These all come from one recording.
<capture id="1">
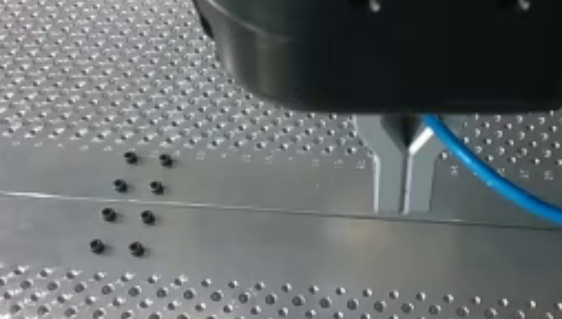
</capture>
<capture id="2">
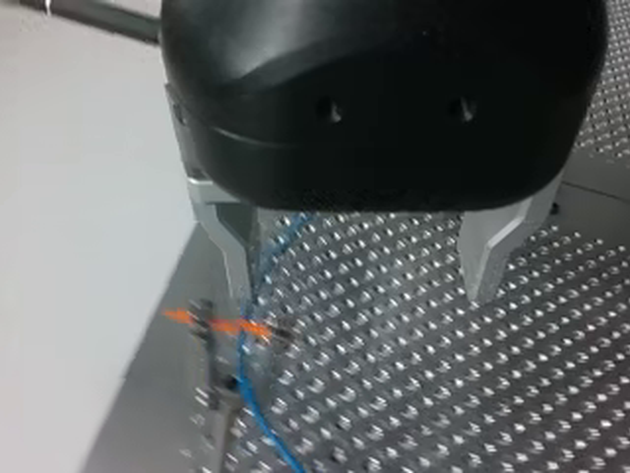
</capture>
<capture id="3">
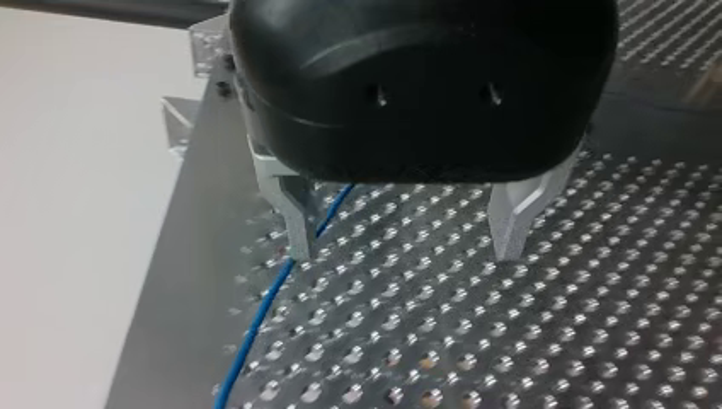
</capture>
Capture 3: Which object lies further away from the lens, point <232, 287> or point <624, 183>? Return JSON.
{"estimate": "point <624, 183>"}

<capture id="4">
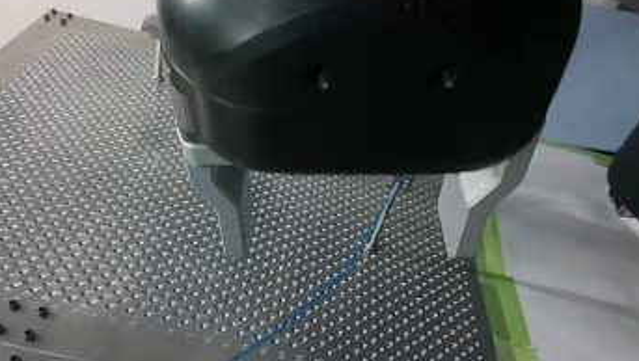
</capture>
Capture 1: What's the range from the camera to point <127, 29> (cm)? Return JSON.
{"estimate_cm": 71.1}

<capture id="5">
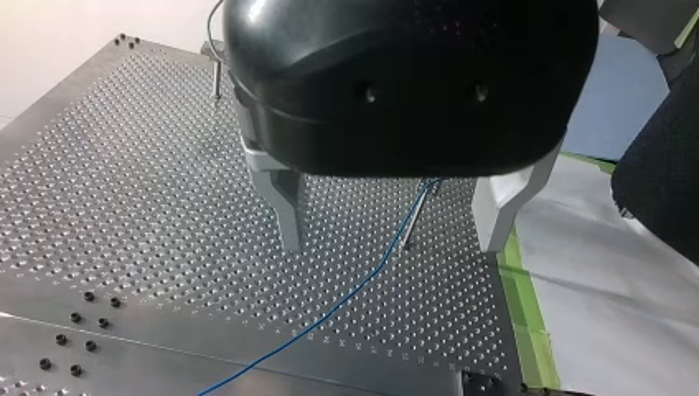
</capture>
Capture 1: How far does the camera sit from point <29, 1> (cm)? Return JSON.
{"estimate_cm": 75.0}

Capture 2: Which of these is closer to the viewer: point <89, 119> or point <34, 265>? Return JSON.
{"estimate": "point <34, 265>"}

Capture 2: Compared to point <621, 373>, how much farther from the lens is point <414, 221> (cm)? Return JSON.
{"estimate_cm": 6.7}

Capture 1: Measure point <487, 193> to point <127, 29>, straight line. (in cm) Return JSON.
{"estimate_cm": 40.1}

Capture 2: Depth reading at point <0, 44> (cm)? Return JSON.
{"estimate_cm": 58.5}

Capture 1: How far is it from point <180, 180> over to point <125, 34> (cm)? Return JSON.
{"estimate_cm": 20.9}

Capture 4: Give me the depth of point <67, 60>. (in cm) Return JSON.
{"estimate_cm": 95.2}

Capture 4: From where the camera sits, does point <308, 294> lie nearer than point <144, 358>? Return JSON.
{"estimate": false}

